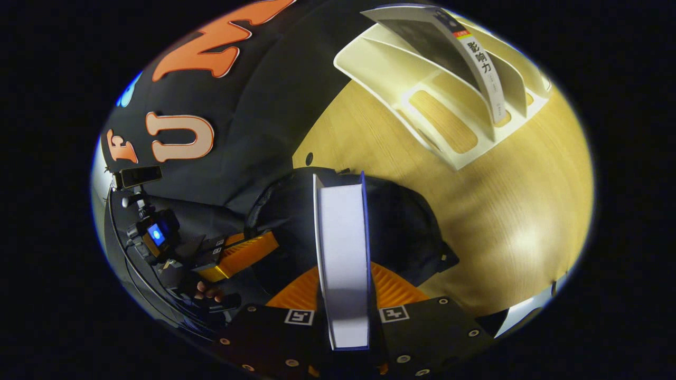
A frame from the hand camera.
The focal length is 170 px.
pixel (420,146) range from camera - 0.28 metres.
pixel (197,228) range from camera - 0.65 metres.
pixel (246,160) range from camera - 0.67 metres.
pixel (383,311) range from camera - 0.06 metres.
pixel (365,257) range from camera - 0.10 metres.
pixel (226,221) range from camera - 0.78 metres.
